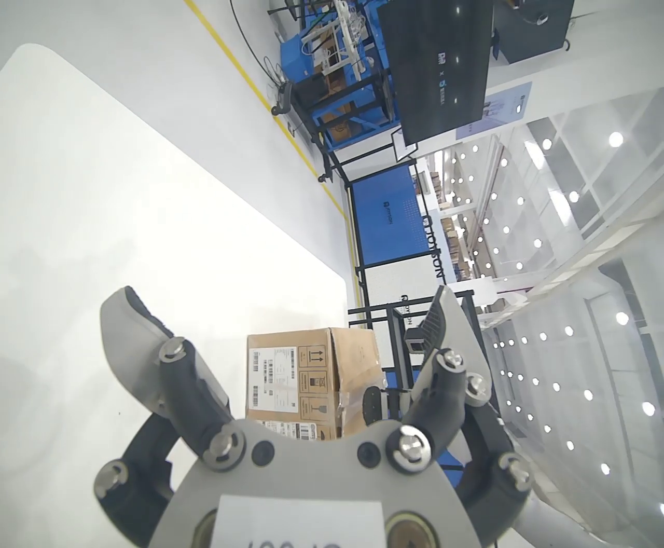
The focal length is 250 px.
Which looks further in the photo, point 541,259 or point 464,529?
point 541,259

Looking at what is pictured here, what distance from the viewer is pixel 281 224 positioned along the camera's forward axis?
1996 mm

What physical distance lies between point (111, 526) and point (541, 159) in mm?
6043

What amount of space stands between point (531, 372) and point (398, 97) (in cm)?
612.9

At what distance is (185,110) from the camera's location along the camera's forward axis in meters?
1.303

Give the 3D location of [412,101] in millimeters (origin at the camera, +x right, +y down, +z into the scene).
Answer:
(909, -1688, 2293)

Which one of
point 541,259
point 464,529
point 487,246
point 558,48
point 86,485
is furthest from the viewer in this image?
point 487,246

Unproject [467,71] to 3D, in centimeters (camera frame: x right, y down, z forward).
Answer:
(129.9, -179.0, 201.9)

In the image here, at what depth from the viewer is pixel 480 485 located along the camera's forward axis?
6.5 cm

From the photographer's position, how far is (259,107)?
80.37 inches

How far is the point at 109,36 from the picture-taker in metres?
0.960

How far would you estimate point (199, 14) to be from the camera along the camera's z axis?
153.7cm

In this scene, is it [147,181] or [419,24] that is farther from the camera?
[419,24]

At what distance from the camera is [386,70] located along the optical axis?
2.161 meters

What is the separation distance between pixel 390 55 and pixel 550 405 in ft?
21.515

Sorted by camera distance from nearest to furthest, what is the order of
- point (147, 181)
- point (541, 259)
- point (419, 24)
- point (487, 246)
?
point (147, 181) → point (419, 24) → point (541, 259) → point (487, 246)

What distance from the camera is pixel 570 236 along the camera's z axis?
3.786 m

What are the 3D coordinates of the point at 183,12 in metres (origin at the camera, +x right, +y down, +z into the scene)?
(-0.829, -1.655, 1.390)

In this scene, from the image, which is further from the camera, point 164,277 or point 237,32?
point 237,32

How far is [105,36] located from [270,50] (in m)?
2.058

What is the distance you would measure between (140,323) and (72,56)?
1.443 meters

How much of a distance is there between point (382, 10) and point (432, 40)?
1.538 feet

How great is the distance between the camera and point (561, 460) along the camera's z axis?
4.282m
